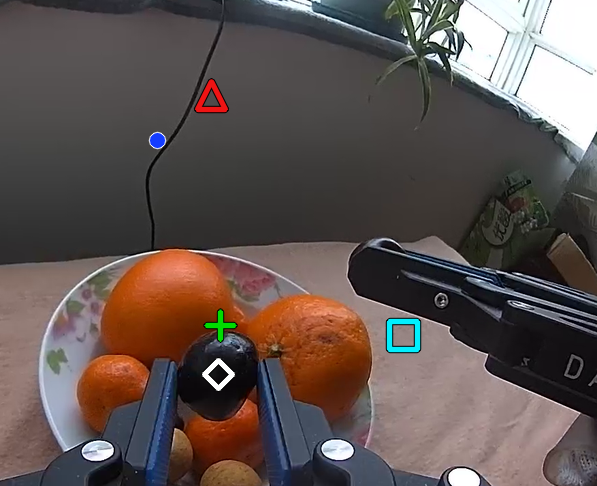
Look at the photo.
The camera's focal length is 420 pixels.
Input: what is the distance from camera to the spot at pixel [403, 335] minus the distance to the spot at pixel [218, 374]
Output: roughly 8.7 inches
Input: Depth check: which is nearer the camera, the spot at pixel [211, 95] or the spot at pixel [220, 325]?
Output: the spot at pixel [220, 325]
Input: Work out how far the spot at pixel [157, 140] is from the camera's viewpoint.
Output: roughly 15.2 inches
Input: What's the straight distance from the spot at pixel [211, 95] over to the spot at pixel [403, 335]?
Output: roughly 11.2 inches
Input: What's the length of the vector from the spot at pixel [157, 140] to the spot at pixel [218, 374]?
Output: roughly 13.0 inches
